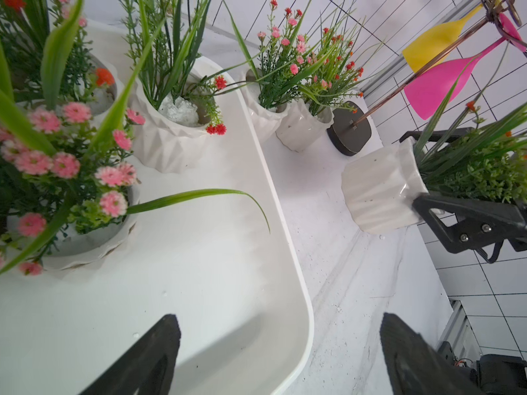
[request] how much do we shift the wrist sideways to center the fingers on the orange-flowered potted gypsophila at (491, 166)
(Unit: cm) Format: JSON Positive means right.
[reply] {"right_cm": 19.0}
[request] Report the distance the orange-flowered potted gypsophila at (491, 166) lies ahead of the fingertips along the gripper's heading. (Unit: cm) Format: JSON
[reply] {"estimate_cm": 12.2}
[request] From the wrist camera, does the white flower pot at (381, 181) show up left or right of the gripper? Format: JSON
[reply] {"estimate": "right"}
